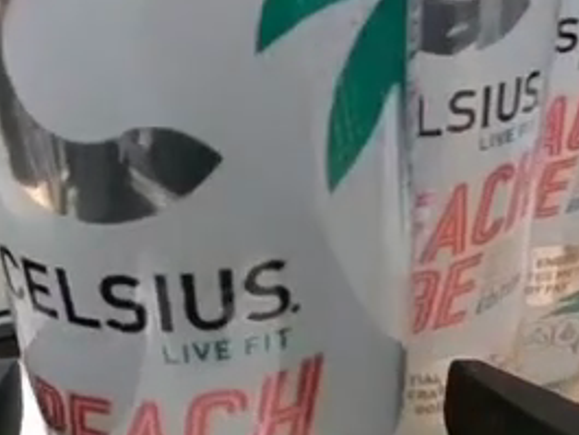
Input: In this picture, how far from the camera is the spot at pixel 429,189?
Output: About 131mm.
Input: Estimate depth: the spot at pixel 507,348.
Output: About 158mm.
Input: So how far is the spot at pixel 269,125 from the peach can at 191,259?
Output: About 16mm.
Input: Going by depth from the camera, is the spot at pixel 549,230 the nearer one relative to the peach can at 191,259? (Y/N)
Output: N.
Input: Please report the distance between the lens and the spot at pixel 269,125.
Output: About 69mm.
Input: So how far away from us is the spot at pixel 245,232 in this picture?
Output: About 72mm.
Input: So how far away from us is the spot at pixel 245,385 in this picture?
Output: About 79mm.
